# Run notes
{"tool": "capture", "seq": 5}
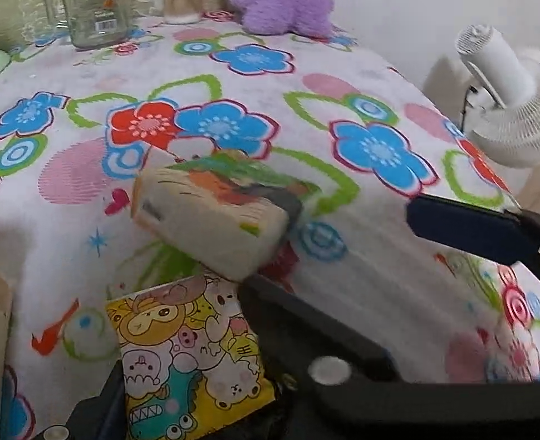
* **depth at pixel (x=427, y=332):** 5.7 inches.
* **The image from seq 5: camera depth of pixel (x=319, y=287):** 6.0 inches.
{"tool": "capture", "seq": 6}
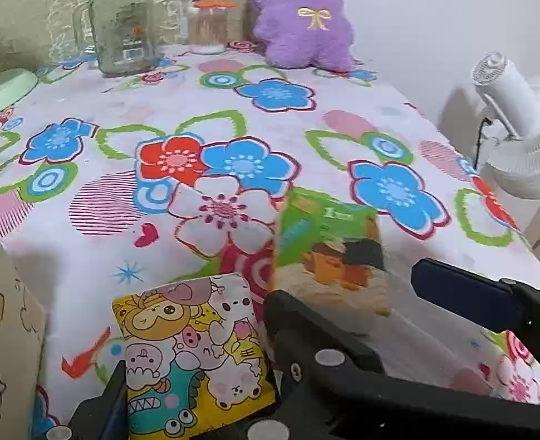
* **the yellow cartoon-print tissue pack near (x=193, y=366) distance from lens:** 3.7 inches.
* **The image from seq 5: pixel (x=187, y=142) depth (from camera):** 8.4 inches.
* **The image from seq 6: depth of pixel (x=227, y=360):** 3.9 inches.
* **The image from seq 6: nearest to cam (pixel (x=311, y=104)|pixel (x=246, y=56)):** Pixel (x=311, y=104).
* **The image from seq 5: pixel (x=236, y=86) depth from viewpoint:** 10.8 inches.
